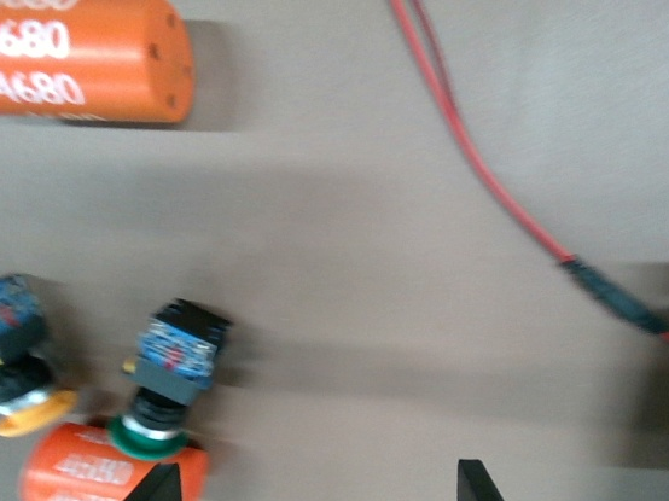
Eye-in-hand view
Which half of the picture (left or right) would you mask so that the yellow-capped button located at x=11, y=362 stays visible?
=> right
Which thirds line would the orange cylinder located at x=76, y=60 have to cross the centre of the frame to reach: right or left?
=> right
